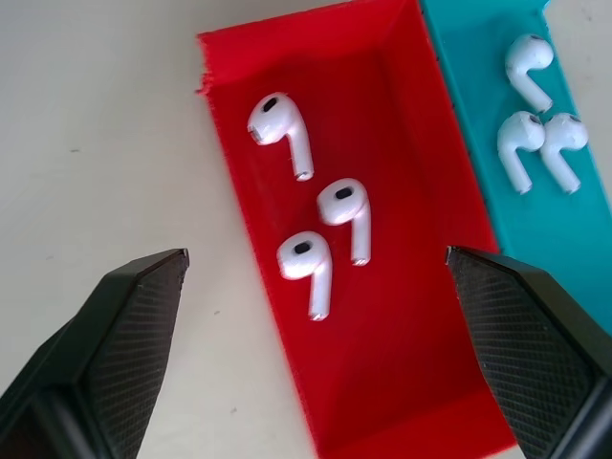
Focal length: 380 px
- Is the spot at pixel 515,185 more in the foreground than the spot at pixel 107,368?
[1] No [2] Yes
- 1
- Depth-wise, the spot at pixel 404,96 or the spot at pixel 108,349: which comes first?
[1] the spot at pixel 108,349 [2] the spot at pixel 404,96
- 1
- Where along the depth axis is the spot at pixel 284,94, counting from the camera?
[1] 198 millimeters [2] 137 millimeters
- 1
- How far into the scene is the spot at pixel 371,243, counting from the camera?
[1] 414 millimeters [2] 93 millimeters [3] 873 millimeters [4] 196 millimeters
- 4
- Need depth of the spot at pixel 404,109 from the camera.
[1] 143 millimeters [2] 295 millimeters [3] 206 millimeters [4] 100 millimeters
- 3
- how far is it the spot at pixel 404,109 to the spot at pixel 404,96
In millimeters, please.
- 7 millimeters.
